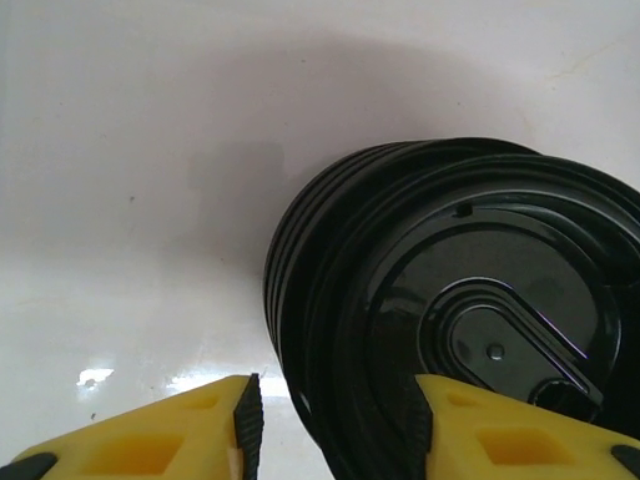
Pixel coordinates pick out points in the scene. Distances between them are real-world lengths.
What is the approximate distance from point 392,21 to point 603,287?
0.105 metres

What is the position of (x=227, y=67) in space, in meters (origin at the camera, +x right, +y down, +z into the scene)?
(-0.030, -0.055, 0.155)

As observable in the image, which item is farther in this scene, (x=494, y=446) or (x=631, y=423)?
(x=631, y=423)

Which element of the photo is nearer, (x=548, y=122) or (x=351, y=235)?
(x=351, y=235)

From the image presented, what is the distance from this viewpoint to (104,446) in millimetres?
67

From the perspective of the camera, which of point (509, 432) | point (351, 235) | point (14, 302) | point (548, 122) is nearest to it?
point (509, 432)

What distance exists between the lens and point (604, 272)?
0.120 meters

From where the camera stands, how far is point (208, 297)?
0.536 feet

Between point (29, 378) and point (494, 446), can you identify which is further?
point (29, 378)

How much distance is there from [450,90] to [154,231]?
111 millimetres

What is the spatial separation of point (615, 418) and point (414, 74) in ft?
0.384

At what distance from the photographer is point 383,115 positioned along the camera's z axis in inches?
6.52

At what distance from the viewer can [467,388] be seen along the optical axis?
0.275 ft

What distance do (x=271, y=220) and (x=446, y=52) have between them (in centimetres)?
8.4

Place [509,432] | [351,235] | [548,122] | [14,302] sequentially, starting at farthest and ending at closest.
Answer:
[548,122] → [14,302] → [351,235] → [509,432]

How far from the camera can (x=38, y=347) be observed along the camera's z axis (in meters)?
0.157

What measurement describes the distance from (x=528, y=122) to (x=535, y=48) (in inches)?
1.06

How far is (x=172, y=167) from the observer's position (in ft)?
0.513

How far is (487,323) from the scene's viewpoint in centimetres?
11.6

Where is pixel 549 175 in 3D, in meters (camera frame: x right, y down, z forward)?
(0.049, -0.014, 0.103)

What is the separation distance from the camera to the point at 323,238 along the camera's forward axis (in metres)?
0.106

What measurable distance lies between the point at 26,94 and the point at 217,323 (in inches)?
3.65

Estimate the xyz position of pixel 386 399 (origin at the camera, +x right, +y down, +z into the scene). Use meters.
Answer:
(0.015, 0.036, 0.113)
